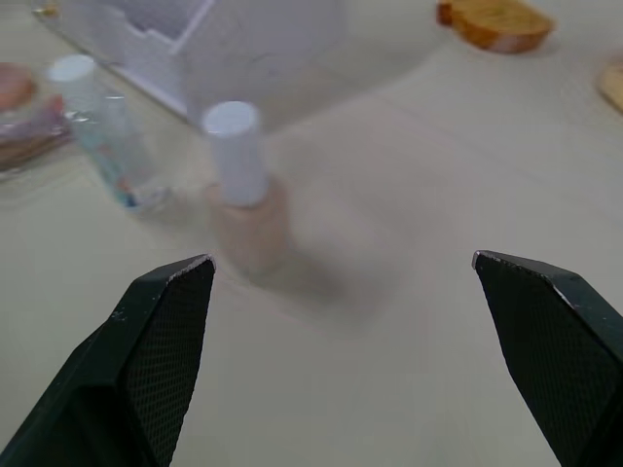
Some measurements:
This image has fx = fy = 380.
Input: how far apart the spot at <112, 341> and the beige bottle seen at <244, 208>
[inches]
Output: 5.0in
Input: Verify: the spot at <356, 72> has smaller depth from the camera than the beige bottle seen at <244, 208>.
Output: no
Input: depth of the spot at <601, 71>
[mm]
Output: 358mm
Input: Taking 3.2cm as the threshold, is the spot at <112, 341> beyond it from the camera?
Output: yes
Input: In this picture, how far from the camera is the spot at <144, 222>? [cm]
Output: 25.2cm
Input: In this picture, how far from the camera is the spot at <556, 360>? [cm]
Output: 6.9cm
